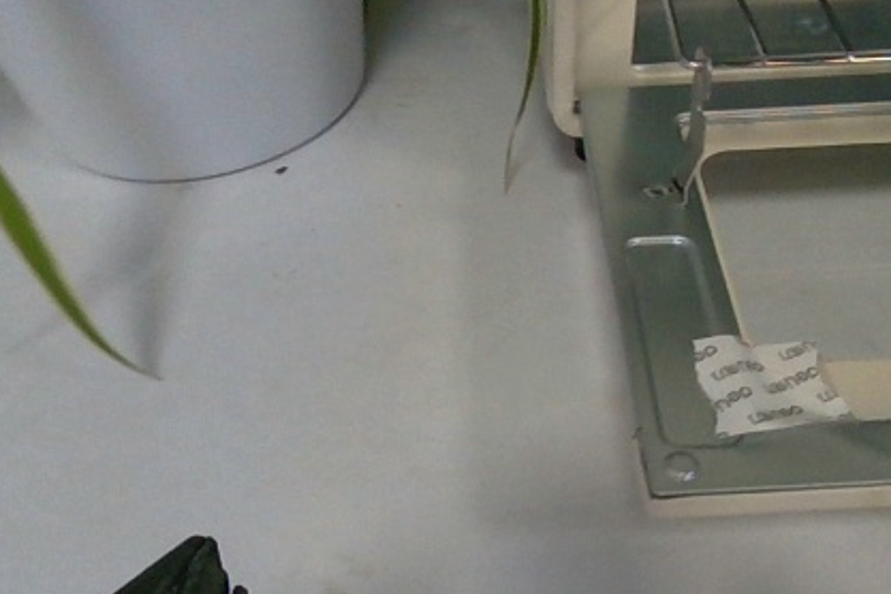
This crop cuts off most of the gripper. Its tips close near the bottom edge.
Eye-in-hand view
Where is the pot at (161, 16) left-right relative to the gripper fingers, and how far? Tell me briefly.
For the pot: 112 millimetres to the left.

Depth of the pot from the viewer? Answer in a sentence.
It's roughly 273 millimetres from the lens.

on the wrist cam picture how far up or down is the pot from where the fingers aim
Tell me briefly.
Around 44 millimetres up, I think.

